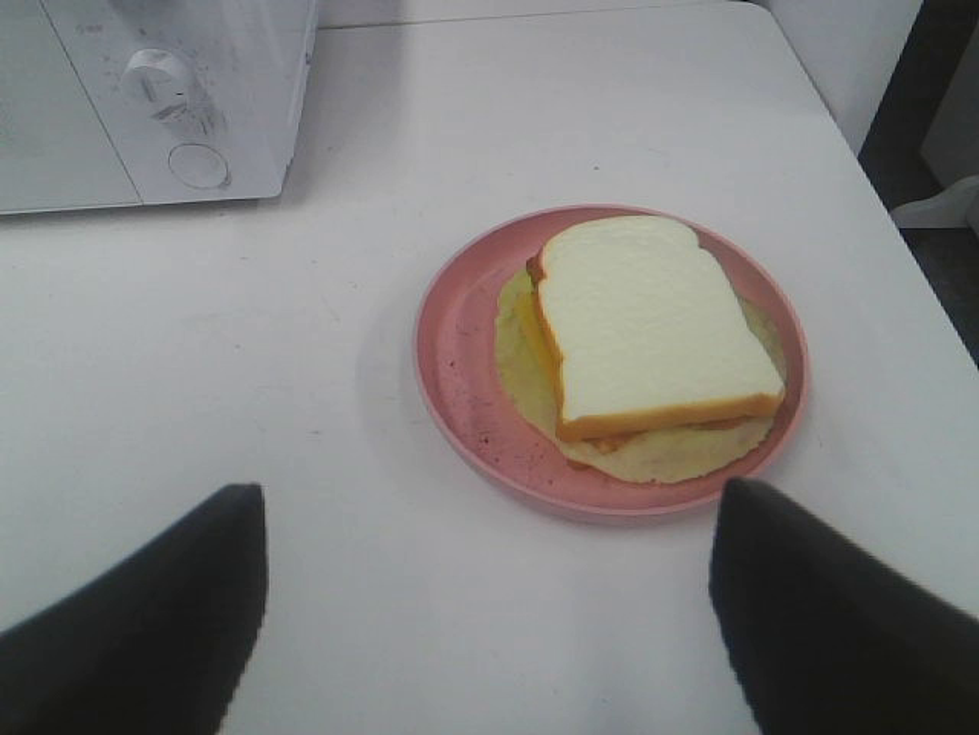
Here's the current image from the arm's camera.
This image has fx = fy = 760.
**Question:** What forward advance puts the fingertips level with the sandwich at <650, 329>?
[A] 18in
[B] 10in
**Answer:** B

**Question:** does the gripper need to shift right to line up with the sandwich at <650, 329>
[A] No
[B] Yes
**Answer:** B

**Question:** How much space is there between your fingertips and the round pink plate at <459, 368>?
[A] 25in
[B] 6in
[C] 12in
**Answer:** C

